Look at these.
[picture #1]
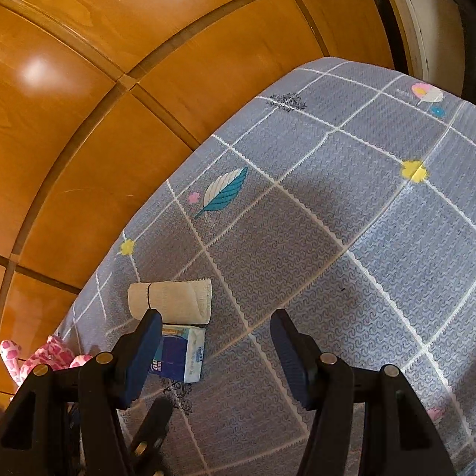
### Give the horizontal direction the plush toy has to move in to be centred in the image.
Right

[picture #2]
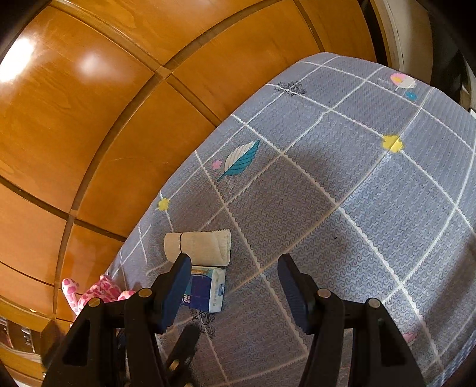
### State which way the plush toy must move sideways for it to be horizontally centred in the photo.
Right

